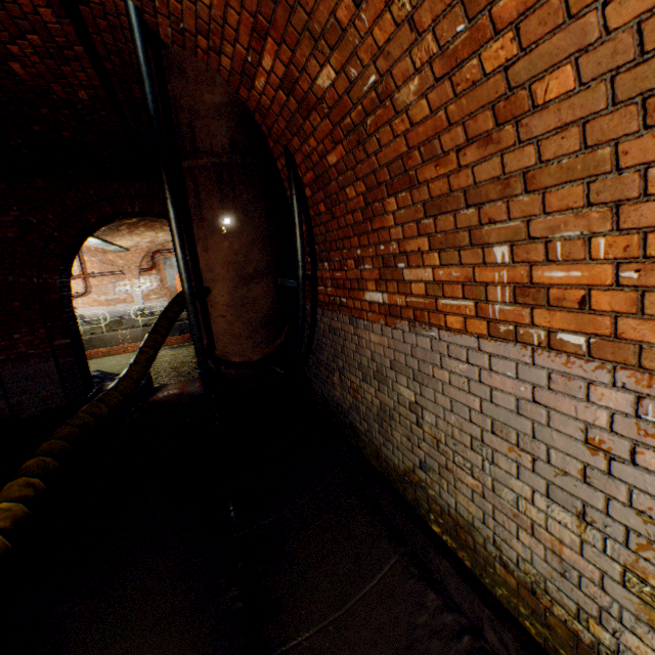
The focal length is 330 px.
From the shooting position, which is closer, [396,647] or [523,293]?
[523,293]

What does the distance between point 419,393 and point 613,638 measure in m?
1.41

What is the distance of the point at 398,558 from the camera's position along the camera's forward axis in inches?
104

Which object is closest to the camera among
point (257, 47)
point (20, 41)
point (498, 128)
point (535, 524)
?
point (498, 128)

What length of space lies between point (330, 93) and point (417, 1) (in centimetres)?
83

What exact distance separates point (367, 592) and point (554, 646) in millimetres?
1294

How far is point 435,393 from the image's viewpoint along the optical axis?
2.21 metres

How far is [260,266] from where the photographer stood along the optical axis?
3.17 meters

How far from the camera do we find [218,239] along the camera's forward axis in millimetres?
2975

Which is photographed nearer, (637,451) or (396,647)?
(637,451)

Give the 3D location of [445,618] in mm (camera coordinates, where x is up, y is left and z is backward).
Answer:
(-1921, -780, -2160)

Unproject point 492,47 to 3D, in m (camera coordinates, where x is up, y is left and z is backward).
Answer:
(1.02, -0.60, -1.19)

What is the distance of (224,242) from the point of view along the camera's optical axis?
2.99 metres

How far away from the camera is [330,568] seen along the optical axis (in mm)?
2867

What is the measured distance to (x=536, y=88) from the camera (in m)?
1.14

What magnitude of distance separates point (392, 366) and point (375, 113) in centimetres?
176

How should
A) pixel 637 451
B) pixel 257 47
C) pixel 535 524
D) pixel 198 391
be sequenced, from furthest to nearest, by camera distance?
pixel 198 391
pixel 257 47
pixel 535 524
pixel 637 451

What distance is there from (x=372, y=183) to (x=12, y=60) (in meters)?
3.21

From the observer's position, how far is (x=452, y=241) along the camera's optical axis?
1.75 meters

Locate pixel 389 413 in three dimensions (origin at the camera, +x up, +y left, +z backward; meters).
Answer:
(-0.76, -0.55, -2.88)

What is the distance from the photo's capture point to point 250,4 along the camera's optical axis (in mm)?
1896

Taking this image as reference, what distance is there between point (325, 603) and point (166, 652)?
129 centimetres

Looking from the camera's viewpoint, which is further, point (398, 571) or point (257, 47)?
point (398, 571)
